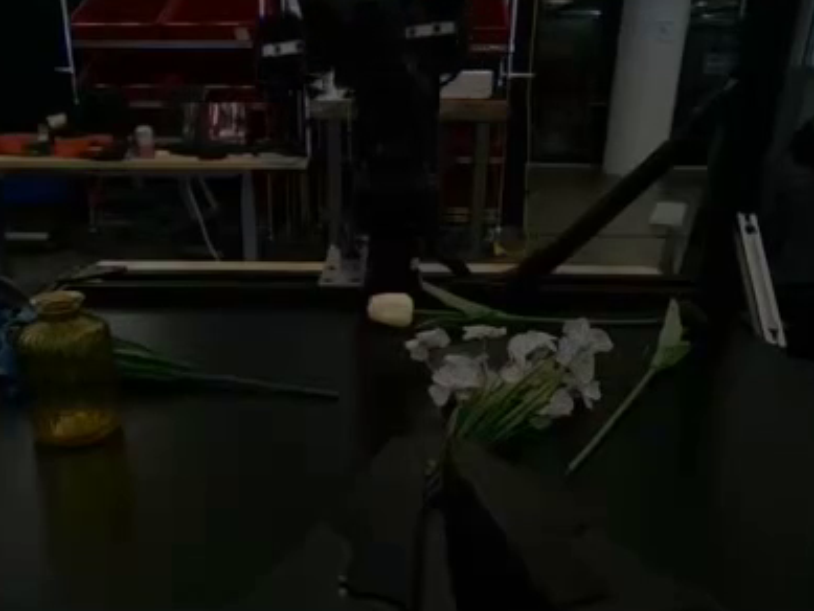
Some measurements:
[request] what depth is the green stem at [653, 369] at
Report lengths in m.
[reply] 0.566 m, roughly.
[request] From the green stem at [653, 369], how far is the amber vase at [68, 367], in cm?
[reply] I get 45.2 cm.
